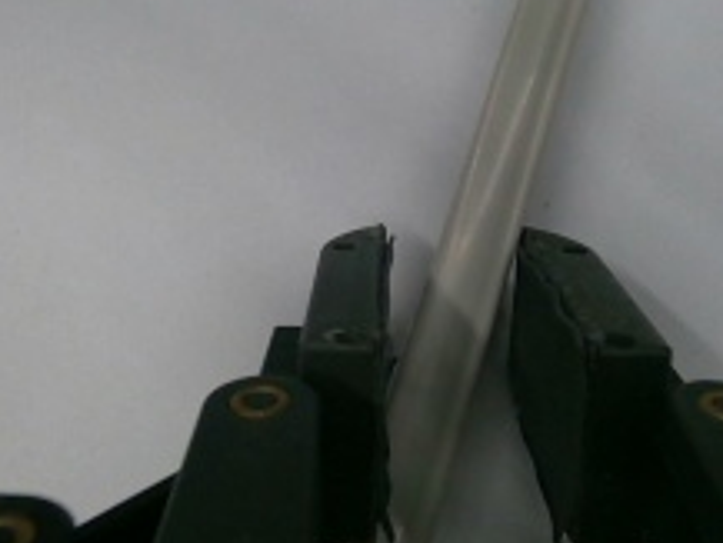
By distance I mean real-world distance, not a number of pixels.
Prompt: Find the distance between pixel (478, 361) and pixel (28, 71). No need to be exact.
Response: 10 cm

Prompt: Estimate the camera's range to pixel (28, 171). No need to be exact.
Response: 13 cm

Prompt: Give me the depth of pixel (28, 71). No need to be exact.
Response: 13 cm

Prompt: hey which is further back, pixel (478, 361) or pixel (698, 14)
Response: pixel (698, 14)

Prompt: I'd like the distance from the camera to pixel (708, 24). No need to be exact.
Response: 12 cm

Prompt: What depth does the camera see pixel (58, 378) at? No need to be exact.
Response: 12 cm

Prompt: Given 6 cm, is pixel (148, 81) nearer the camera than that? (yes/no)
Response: no

